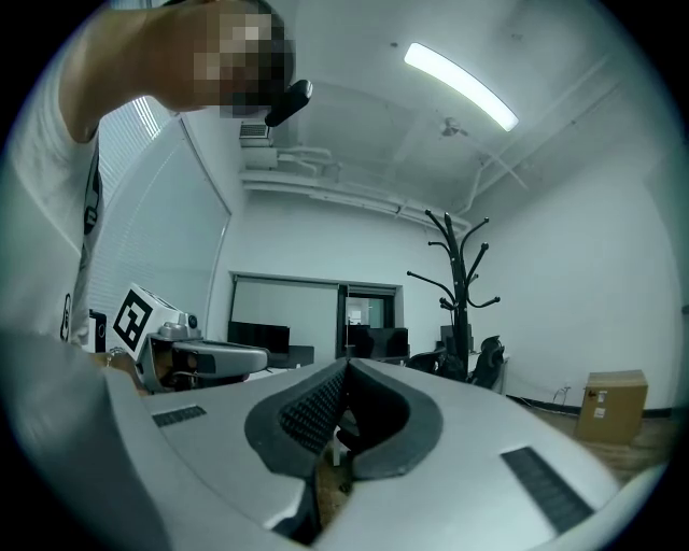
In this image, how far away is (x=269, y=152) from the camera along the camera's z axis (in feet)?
5.15

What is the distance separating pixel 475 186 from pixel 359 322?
9.389 ft

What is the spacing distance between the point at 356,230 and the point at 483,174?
236.9 centimetres

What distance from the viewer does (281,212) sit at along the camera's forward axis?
2066 millimetres

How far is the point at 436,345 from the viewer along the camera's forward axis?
2155 millimetres

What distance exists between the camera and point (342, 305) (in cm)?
219.4

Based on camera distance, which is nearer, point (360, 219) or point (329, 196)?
point (329, 196)

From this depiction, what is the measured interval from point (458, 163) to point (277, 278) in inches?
126.51

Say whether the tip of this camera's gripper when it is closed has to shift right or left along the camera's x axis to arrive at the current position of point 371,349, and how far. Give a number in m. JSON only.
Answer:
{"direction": "right", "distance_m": 0.274}

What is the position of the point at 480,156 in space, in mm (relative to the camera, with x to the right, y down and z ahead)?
(2077, -1852, 1781)

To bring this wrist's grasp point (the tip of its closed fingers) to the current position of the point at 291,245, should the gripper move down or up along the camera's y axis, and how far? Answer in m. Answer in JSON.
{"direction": "up", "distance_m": 0.421}

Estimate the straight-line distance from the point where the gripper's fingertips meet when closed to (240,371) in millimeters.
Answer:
119

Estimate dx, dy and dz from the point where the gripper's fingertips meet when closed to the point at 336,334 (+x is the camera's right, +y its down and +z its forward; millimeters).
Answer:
(-142, 716, 1918)

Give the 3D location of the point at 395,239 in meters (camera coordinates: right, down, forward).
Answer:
(0.725, -0.537, 2.393)

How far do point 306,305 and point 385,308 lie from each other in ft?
3.93

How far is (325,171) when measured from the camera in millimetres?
2066

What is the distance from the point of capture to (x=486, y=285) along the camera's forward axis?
2.18 m

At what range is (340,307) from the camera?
2180 millimetres

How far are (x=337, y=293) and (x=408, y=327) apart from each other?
43.01 inches

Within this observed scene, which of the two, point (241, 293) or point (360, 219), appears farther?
point (360, 219)

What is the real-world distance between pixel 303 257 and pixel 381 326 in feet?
4.97

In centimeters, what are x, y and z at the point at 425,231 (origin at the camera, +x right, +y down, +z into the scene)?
(134.0, -73.8, 260.4)

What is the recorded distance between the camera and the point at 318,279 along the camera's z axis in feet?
6.56

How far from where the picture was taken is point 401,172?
7.661ft

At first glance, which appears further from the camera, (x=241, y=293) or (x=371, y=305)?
(x=371, y=305)
